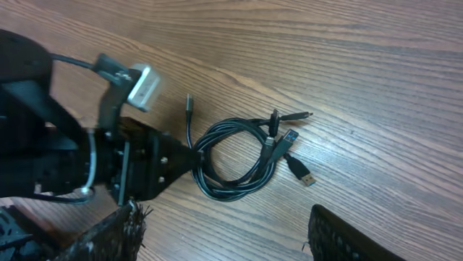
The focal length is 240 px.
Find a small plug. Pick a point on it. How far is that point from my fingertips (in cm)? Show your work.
Where the fingertips would meet: pixel (228, 215), depth ≈ 9.5 cm
Small plug: pixel (296, 166), depth ≈ 29.6 cm
Forward = object depth − fingertip depth = 29.6 − 9.5 = 20.1 cm
Right of the fingertips ≈ 8.5 cm
Down from the fingertips ≈ 1.2 cm
Straight-line distance = √(forward² + right² + down²) = √(20.1² + 8.5² + 1.2²) = 21.9 cm
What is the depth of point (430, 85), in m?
0.276
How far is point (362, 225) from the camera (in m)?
0.270
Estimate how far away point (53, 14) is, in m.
0.501
